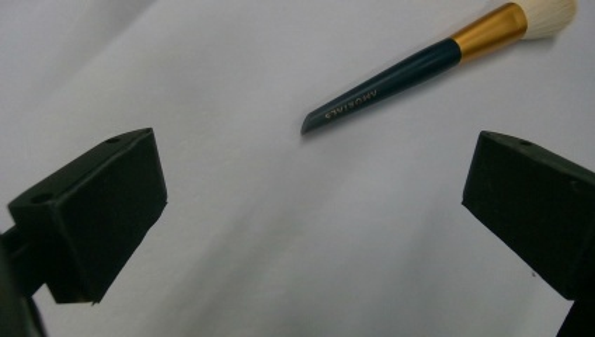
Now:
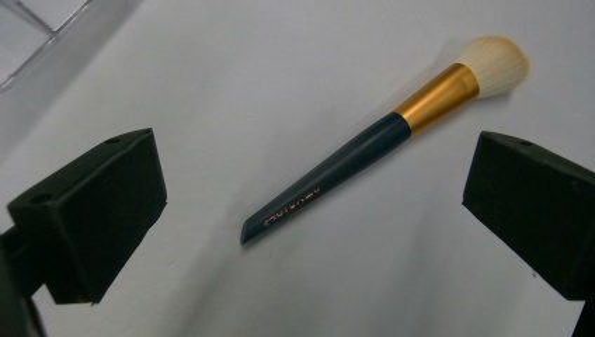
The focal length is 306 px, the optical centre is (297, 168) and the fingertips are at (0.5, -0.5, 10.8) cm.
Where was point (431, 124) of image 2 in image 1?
[479, 54]
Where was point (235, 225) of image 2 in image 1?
[295, 122]
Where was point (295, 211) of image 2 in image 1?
[354, 110]
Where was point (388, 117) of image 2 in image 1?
[443, 41]
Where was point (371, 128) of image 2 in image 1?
[425, 50]
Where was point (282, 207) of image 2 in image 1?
[342, 104]
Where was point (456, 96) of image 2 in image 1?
[505, 31]
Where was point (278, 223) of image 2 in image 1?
[338, 120]
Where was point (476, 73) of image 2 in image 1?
[526, 10]
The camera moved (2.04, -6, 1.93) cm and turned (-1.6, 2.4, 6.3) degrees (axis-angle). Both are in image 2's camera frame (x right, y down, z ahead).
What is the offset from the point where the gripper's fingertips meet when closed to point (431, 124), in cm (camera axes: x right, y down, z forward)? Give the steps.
Same point in image 1: (479, 54)
Lens distortion: small
Without the rotation = (479, 54) rotated by (1.6, -2.4, -6.3) degrees = (450, 28)
Parallax in y = 28 − 124 = -96 px
Pixels from centre = 28 − 168 = -140 px
Depth = (focal length × move down − pixels from centre × move ahead) ÷ parallax = (306 × (-6) − (-140) × 1.93) ÷ (-96) = (-1836 − (-270.2)) ÷ (-96) = -1565.8 ÷ (-96) = 16.3 cm
Right of the camera = (x − centre x) × depth ÷ focal length = (431 − 297) × 16.3 ÷ 306 = 7.1 cm
Down from the camera = (y − centre y) × depth ÷ focal length = (124 − 168) × 16.3 ÷ 306 = -2.3 cm
Offset = (right, down, depth) − fingertips = (7.1, -2.3, 16.3) − (0.5, -0.5, 10.8) = (6.6, -1.8, 5.5) cm
Between the fingers? no
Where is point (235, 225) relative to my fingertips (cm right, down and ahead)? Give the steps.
Same point in image 1: (295, 122)
Lens distortion: small
Without the rotation = (295, 122) rotated by (1.6, -2.4, -6.3) degrees = (277, 114)
Parallax in y = 114 − 225 = -111 px
Pixels from centre = 114 − 168 = -54 px
Depth = (focal length × move down − pixels from centre × move ahead) ÷ parallax = (306 × (-6) − (-54) × 1.93) ÷ (-111) = (-1836 − (-104.22)) ÷ (-111) = -1731.78 ÷ (-111) = 15.6 cm
Right of the camera = (x − centre x) × depth ÷ focal length = (235 − 297) × 15.6 ÷ 306 = -3.2 cm
Down from the camera = (y − centre y) × depth ÷ focal length = (225 − 168) × 15.6 ÷ 306 = 2.9 cm
Offset = (right, down, depth) − fingertips = (-3.2, 2.9, 15.6) − (0.5, -0.5, 10.8) = (-3.7, 3.4, 4.8) cm
Between the fingers? no
